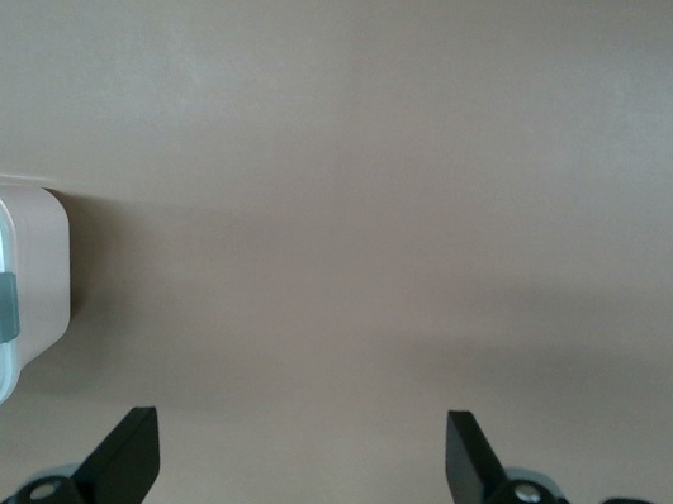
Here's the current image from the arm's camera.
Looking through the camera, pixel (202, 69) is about 53.7 cm away.
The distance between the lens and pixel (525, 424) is 59.0 cm.
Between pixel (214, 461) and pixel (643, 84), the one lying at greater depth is pixel (214, 461).
